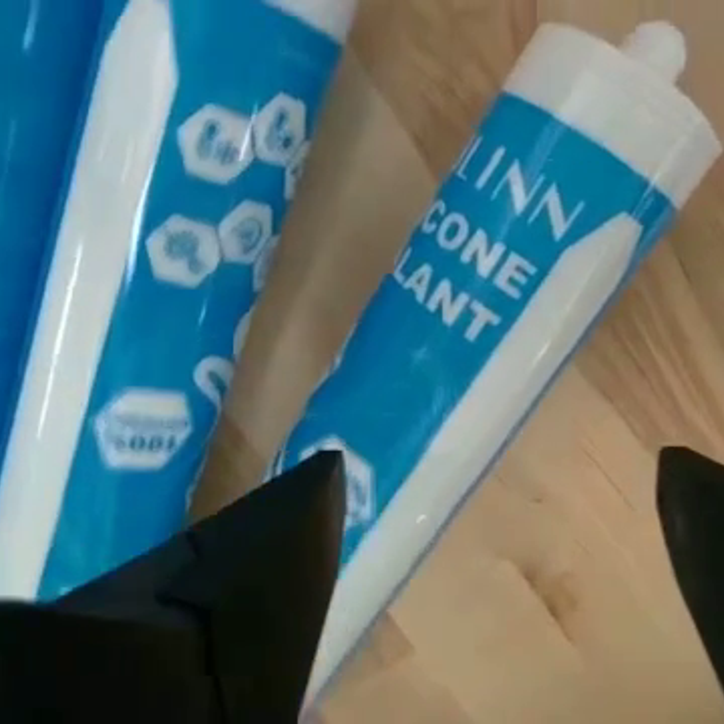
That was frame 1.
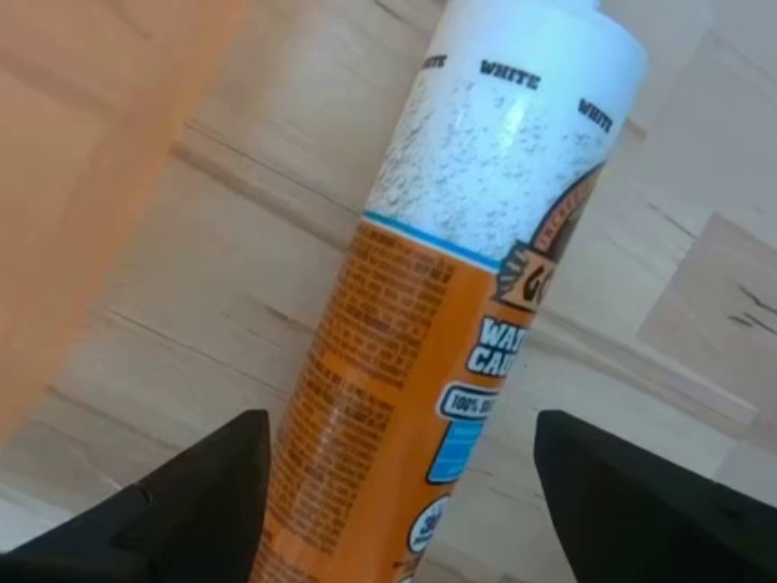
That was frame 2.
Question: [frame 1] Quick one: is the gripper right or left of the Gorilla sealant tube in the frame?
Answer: right

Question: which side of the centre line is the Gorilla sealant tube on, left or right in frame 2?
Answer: right

